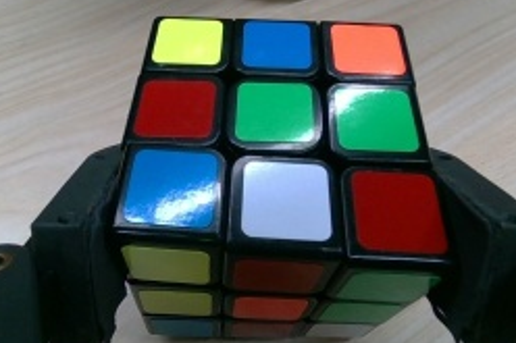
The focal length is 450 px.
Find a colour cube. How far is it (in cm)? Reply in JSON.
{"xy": [277, 235], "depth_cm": 6.8}
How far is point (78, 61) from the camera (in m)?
0.18
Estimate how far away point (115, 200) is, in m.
0.07
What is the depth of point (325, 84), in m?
0.09
